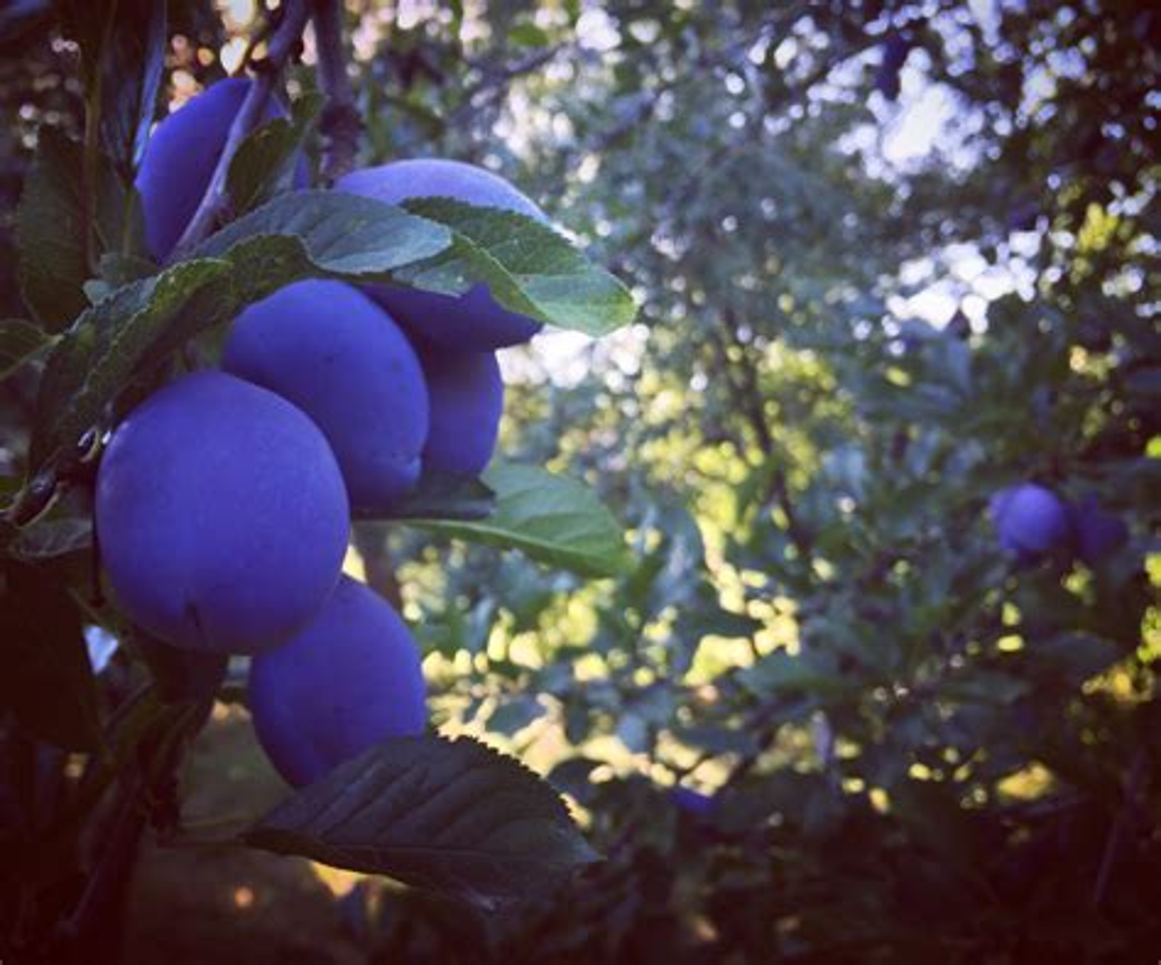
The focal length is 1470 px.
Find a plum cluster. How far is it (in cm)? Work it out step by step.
Location: (297, 459)
Endpoints: (278, 106), (278, 767)
Span in the image = 767 − 106 = 661 px
Real span ≈ 10.9 cm
Depth = focal length × real span / span in the image = 1470 × 10.9 / 661 = 24.2 cm
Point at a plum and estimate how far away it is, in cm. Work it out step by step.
Location: (221, 515)
Endpoints: (192, 375), (248, 652)
Span in the image = √((248 − 192)² + (652 − 375)²) = 283 px
Real span ≈ 4.3 cm
Depth = focal length × real span / span in the image = 1470 × 4.3 / 283 = 22.3 cm
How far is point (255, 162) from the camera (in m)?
0.229
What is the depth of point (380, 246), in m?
0.208
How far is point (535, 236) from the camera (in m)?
0.221
